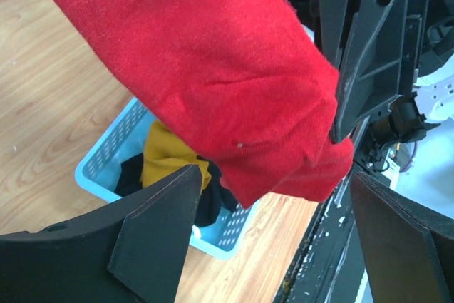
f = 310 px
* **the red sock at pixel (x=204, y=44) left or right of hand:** Left.
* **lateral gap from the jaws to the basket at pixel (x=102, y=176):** Left by 23 cm.
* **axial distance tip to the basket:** 14 cm.
